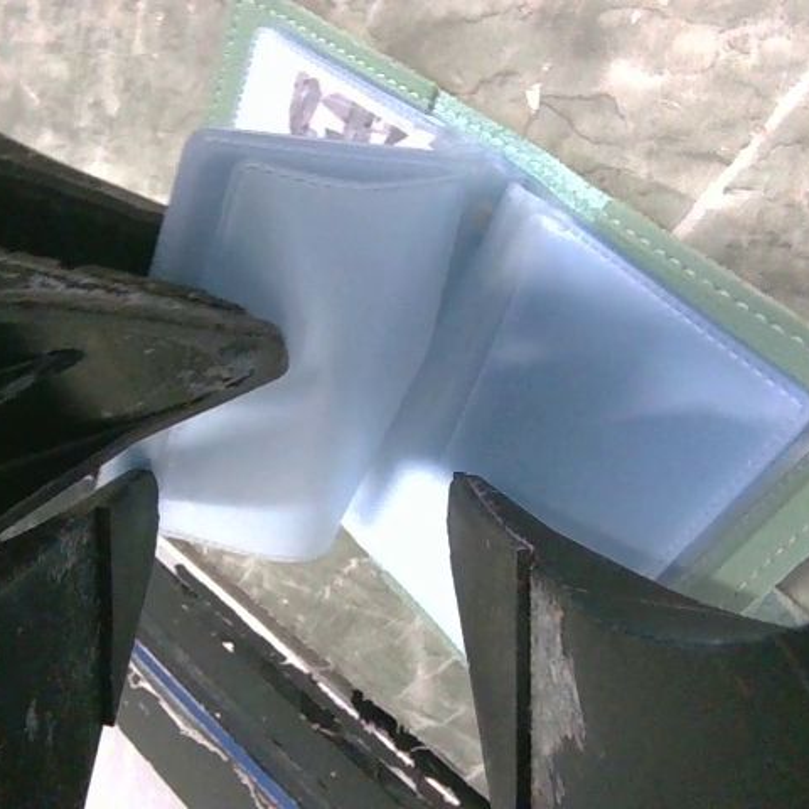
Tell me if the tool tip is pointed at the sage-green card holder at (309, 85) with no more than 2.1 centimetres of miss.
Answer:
No
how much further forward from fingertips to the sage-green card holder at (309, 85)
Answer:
8.3 centimetres
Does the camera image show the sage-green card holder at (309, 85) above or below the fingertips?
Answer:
Above
